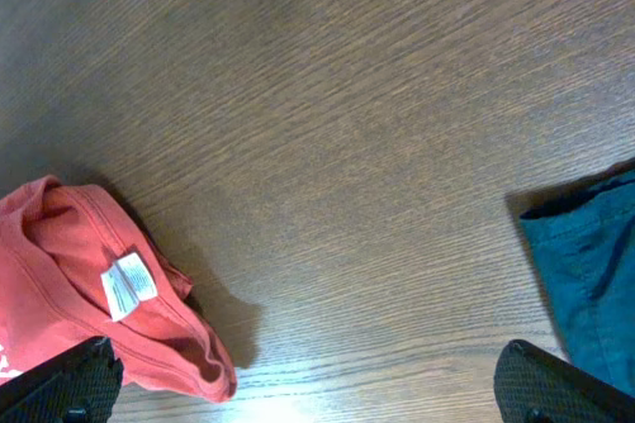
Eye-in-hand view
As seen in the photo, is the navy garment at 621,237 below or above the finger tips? above
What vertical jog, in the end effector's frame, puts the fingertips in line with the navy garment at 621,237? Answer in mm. down: 22
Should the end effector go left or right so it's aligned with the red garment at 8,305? left
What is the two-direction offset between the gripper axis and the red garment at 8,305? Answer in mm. left: 190 / down: 92
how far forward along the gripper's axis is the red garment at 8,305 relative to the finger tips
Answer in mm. 136
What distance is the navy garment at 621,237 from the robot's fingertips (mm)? 183
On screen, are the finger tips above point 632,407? yes
